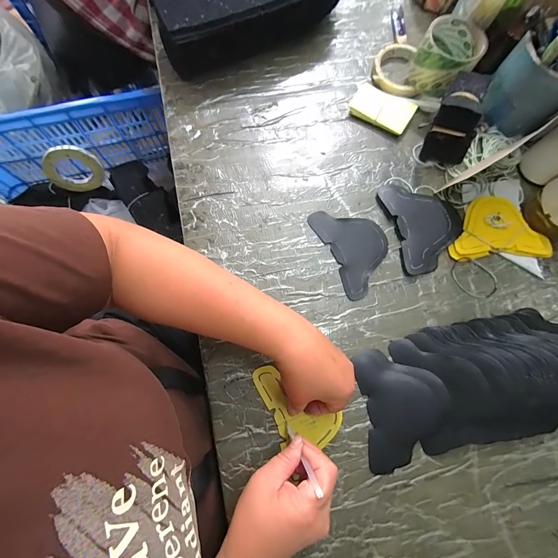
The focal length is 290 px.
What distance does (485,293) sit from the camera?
404mm

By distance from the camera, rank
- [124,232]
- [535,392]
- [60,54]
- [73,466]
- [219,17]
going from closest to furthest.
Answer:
[73,466] → [124,232] → [535,392] → [219,17] → [60,54]

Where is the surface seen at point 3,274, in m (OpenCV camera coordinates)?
(-0.178, -0.003, 0.188)

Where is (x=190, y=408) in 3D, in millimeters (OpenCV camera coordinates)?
(-108, 159, 359)

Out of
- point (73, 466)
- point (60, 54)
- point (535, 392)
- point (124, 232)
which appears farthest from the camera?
point (60, 54)

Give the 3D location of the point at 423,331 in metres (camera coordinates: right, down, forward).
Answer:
(0.189, 0.069, 0.382)

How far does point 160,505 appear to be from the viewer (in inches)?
8.62

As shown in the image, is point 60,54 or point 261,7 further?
point 60,54

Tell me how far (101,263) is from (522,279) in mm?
518

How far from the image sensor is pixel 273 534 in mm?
241

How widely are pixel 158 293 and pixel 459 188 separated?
17.52 inches

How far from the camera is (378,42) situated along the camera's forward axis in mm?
497

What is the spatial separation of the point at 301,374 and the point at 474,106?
0.40 m

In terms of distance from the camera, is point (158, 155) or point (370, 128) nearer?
point (370, 128)

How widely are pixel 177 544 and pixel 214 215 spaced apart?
35.0 centimetres

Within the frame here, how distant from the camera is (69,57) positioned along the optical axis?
78.9 centimetres

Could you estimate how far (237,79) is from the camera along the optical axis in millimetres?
473

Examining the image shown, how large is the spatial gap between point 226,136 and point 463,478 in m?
0.55

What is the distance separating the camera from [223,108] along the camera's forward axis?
0.45m

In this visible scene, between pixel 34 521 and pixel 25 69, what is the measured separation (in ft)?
4.21

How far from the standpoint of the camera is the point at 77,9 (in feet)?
2.11

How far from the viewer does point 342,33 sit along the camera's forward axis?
50.4cm
